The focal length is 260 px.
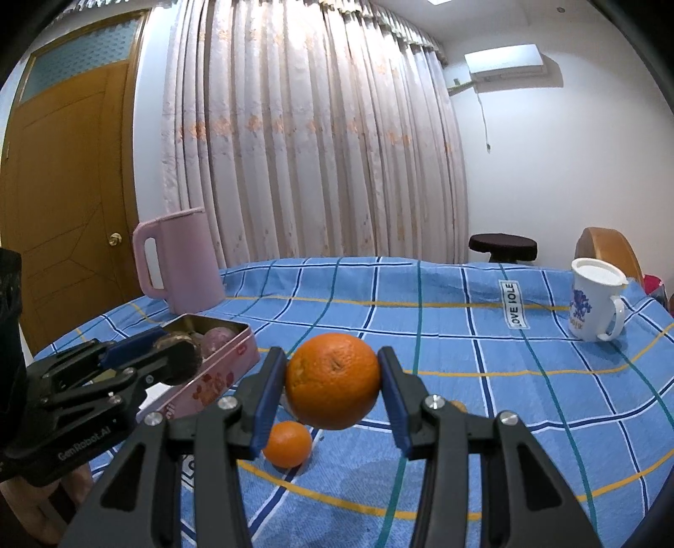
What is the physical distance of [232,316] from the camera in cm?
45.2

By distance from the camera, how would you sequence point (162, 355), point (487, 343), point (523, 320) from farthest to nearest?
1. point (523, 320)
2. point (487, 343)
3. point (162, 355)

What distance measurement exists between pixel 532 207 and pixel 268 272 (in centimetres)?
243.7

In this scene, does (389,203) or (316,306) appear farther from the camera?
(389,203)

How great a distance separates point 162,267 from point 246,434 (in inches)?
20.67

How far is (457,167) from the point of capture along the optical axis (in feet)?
6.714

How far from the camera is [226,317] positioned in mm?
452

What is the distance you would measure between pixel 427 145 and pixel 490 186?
81.3 centimetres

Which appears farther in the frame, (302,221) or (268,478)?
(302,221)

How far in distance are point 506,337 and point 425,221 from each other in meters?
1.922

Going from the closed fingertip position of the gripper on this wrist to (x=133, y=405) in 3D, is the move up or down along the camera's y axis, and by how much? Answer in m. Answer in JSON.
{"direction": "down", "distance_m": 0.019}

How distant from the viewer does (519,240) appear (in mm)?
1707

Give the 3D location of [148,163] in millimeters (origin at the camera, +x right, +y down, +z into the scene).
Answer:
(-817, -568, 854)

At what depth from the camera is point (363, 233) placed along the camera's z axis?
1525mm

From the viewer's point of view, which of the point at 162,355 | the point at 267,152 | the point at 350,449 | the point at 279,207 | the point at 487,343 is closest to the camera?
the point at 162,355

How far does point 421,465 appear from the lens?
15.0 centimetres

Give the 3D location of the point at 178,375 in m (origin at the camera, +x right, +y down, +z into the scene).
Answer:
(-0.096, 0.056, 0.138)

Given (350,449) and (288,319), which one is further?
(288,319)

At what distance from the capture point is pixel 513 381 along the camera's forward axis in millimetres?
203

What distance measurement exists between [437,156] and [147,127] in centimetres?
211.4

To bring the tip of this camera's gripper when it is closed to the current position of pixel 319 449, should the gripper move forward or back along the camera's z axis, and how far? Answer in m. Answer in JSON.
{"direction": "forward", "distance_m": 0.050}

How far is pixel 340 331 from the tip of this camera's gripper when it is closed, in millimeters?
238

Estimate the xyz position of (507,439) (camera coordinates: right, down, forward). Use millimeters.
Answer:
(53, 45, 53)

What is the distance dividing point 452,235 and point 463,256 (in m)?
0.311

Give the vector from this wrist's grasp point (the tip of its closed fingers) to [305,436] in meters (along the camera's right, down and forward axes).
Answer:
(-0.018, 0.071, 0.037)

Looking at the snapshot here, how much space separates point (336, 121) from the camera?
130.5cm

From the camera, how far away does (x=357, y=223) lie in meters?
1.507
